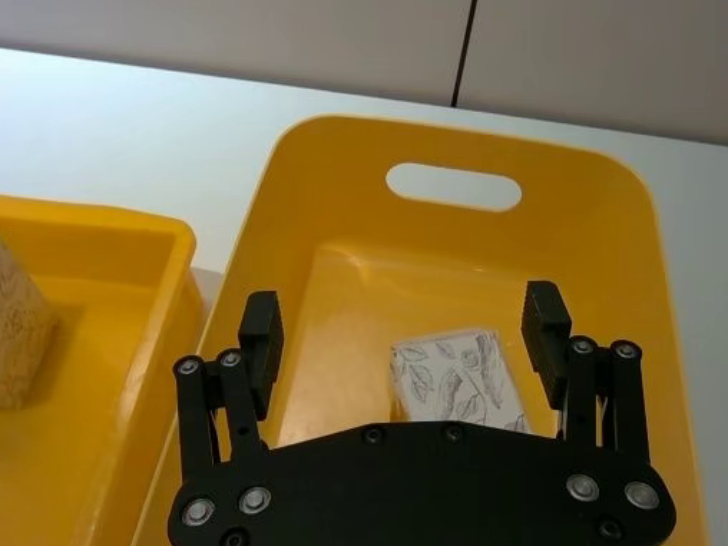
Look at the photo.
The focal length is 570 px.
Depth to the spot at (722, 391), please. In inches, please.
It's about 14.2 in away.
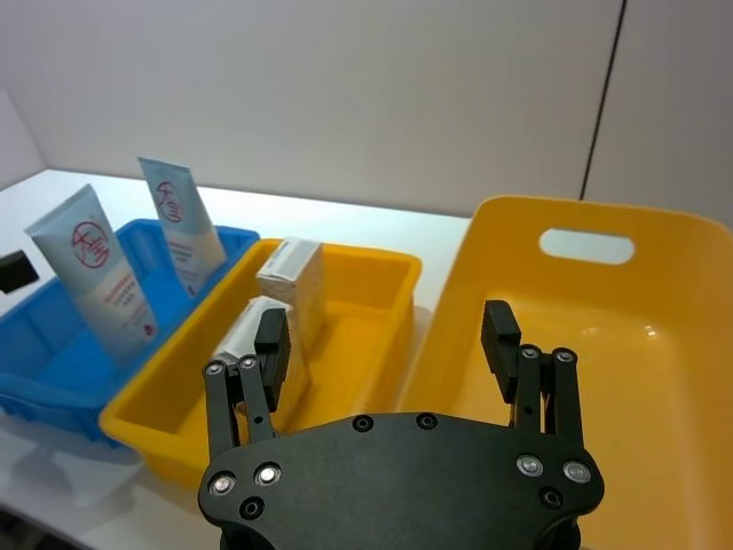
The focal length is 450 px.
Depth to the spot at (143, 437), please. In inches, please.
It's about 11.7 in away.
